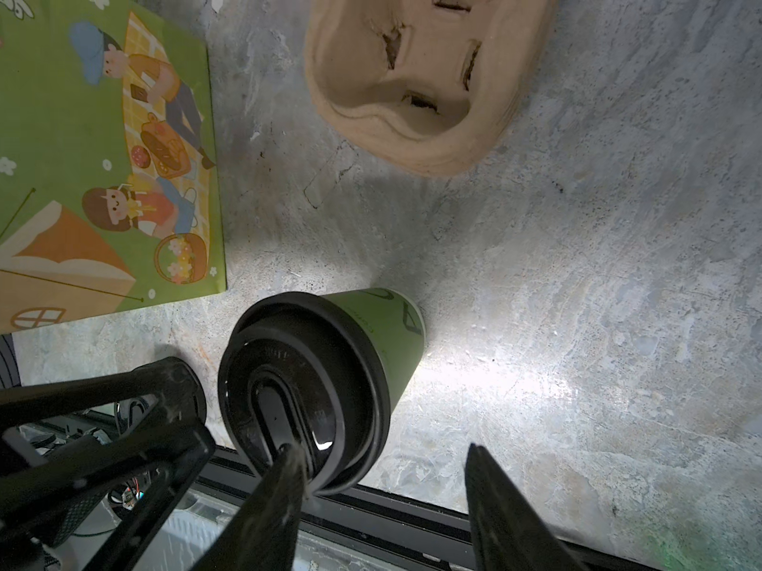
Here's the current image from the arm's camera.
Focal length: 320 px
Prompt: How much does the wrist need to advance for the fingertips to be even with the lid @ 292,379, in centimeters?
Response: roughly 3.9 centimeters

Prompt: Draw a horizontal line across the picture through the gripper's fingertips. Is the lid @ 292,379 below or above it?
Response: above

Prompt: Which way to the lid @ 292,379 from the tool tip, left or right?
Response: left

